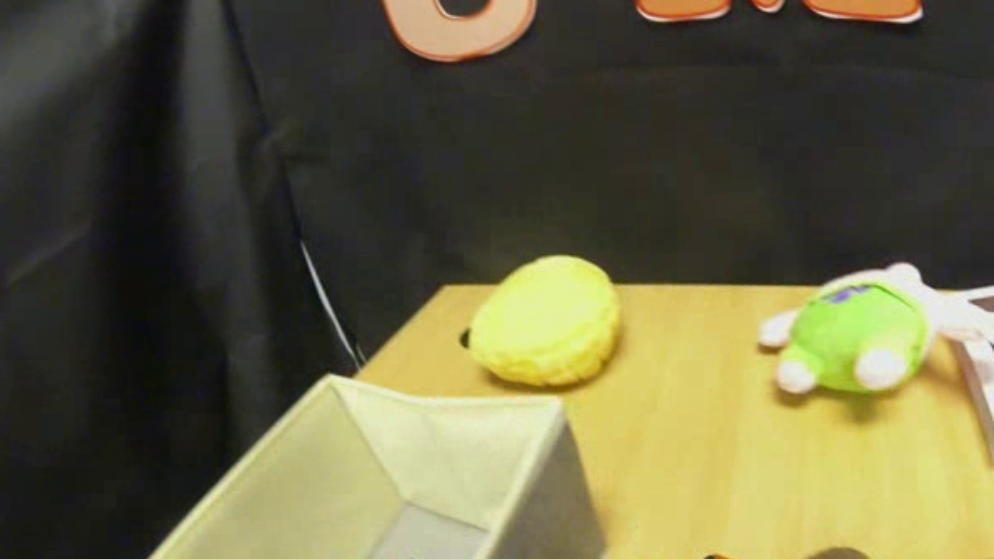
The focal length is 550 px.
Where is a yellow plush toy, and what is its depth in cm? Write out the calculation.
Pixel: (546, 321)
Edges: (469, 322), (621, 322)
Span in pixels = 621 - 469 = 152 px
Real span ≈ 15.5 cm
Depth = focal length × real span / span in pixels = 550 × 15.5 / 152 = 56.1 cm
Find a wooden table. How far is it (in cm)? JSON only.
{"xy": [711, 488], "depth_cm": 42.2}
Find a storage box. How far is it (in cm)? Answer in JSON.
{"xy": [386, 521], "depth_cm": 41.5}
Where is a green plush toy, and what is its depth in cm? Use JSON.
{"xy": [864, 332], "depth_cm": 40.6}
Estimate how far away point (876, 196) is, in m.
0.616
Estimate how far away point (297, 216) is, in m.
0.949
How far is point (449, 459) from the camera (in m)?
0.355
